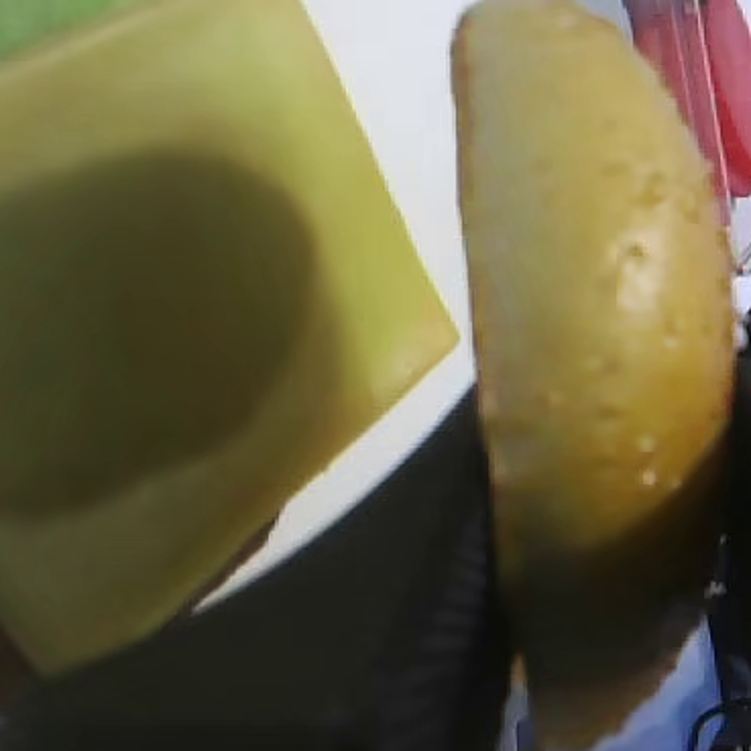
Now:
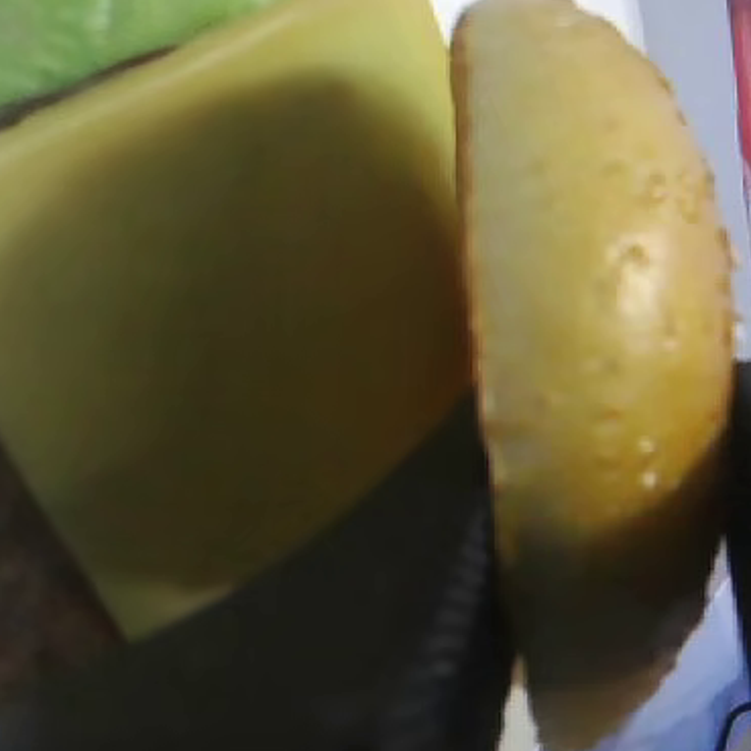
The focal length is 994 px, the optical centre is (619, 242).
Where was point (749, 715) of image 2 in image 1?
[719, 720]
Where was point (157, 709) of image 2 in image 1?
on the gripper
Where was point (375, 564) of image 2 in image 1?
on the gripper
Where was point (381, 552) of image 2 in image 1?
on the gripper
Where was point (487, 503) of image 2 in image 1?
on the gripper
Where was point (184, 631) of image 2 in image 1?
on the gripper
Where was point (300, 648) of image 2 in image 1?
on the gripper
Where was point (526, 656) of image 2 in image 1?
on the gripper
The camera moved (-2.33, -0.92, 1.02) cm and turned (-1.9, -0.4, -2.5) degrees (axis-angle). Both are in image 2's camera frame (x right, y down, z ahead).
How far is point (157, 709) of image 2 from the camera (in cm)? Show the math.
In image 1: it moves with the camera, so can't triangulate
Estimated depth ≈ 5.2 cm
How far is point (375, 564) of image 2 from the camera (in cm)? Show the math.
In image 1: it moves with the camera, so can't triangulate
Estimated depth ≈ 7.3 cm
